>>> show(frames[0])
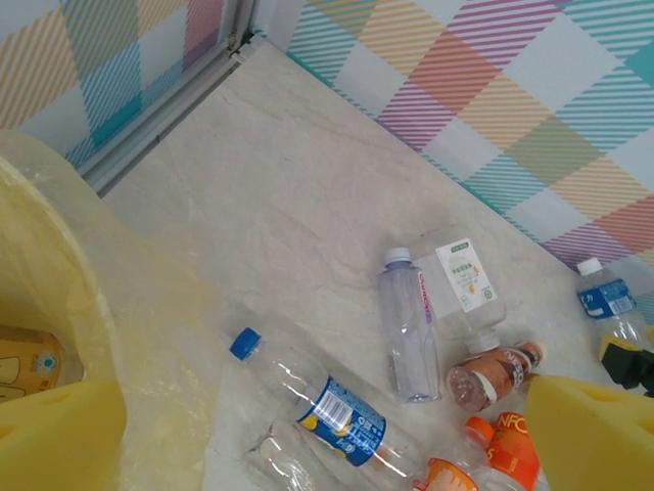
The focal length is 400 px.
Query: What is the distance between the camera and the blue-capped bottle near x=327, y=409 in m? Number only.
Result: 0.382
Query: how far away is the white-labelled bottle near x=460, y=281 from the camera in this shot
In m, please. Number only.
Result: 0.504
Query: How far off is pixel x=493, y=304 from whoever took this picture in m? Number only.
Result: 0.508
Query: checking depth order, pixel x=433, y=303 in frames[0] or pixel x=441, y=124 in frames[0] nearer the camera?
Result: pixel x=433, y=303 in frames[0]
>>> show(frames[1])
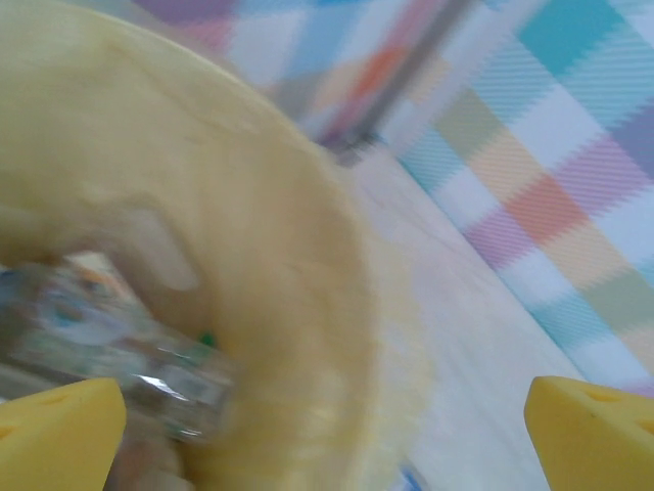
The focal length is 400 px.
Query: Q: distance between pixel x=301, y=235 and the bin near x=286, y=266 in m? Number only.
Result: 0.026
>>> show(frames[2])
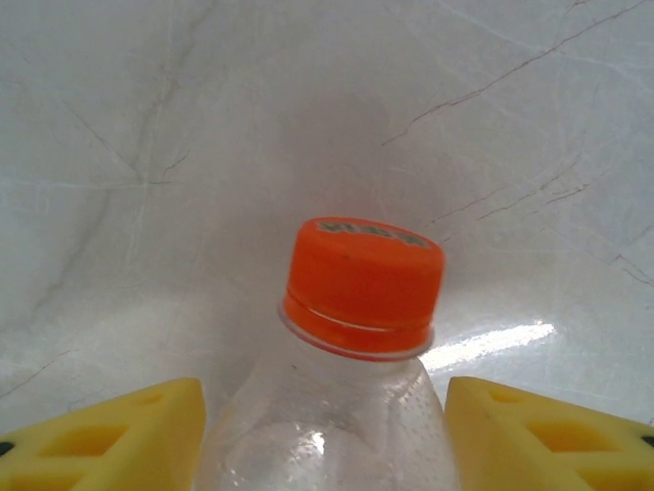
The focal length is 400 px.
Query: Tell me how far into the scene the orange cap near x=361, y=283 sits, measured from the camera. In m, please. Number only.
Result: 0.084
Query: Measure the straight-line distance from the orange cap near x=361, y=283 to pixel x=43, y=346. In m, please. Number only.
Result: 0.105
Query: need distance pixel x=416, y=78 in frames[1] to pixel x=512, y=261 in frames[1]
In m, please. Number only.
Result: 0.340
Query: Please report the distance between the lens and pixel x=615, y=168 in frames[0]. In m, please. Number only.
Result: 0.520
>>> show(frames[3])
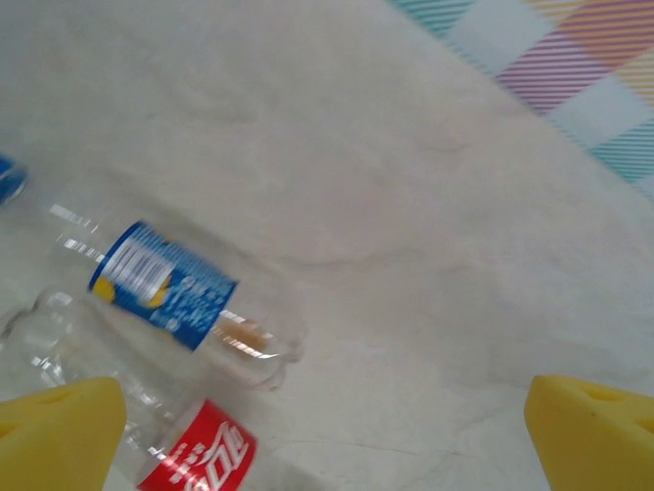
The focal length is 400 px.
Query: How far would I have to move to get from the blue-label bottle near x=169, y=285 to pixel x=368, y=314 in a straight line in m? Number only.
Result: 0.179
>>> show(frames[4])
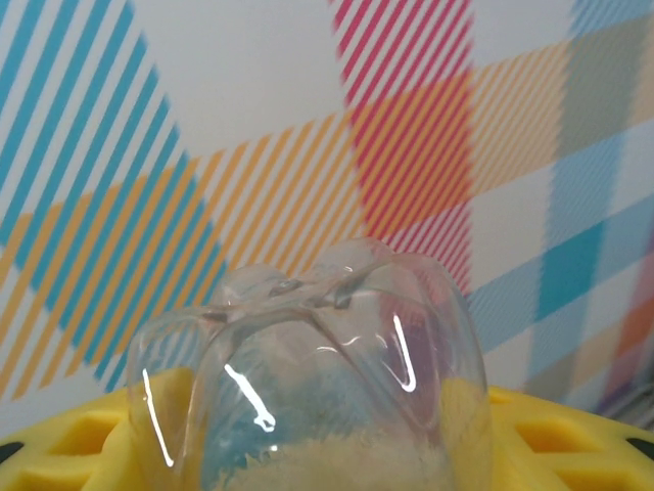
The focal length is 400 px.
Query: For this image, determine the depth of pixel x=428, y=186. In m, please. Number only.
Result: 0.263
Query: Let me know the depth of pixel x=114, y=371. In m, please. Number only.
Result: 0.221
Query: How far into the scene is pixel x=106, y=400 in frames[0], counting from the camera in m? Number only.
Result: 0.086
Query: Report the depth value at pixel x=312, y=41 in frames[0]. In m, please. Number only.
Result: 0.587
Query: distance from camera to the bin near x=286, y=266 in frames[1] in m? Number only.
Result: 0.236
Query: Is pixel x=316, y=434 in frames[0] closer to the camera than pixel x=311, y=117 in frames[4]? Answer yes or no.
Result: no
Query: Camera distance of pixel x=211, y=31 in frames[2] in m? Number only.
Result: 0.099
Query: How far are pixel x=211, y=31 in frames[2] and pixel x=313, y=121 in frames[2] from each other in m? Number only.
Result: 0.033
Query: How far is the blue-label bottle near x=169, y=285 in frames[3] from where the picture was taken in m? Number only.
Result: 0.246
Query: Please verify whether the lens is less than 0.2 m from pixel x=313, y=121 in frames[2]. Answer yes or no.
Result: yes
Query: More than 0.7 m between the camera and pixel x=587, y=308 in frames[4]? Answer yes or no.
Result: no
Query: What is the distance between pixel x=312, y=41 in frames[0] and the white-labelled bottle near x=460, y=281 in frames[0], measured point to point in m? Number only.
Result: 0.403
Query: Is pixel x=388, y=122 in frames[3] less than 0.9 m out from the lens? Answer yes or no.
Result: yes
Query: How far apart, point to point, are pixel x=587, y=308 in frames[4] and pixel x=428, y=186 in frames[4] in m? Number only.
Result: 0.305
